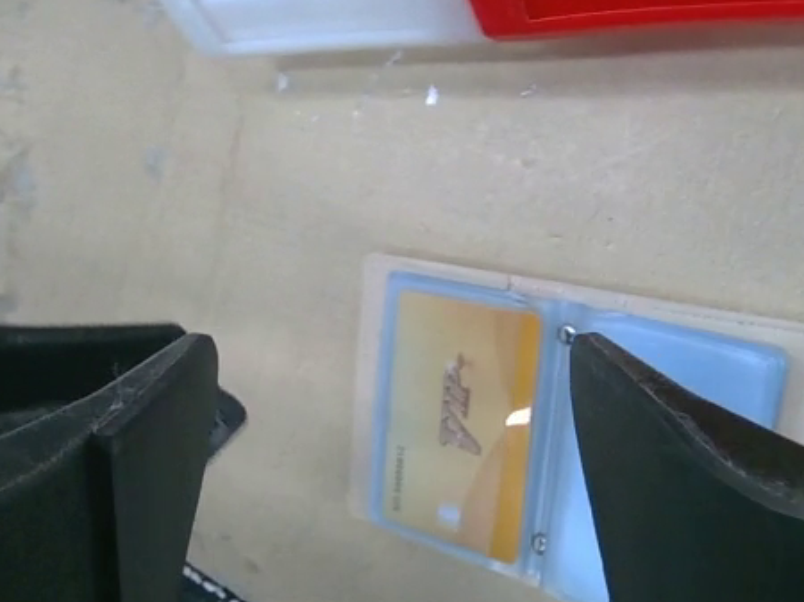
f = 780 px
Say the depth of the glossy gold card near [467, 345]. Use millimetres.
around 270 mm

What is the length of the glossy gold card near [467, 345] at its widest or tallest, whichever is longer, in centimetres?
around 8.8 cm

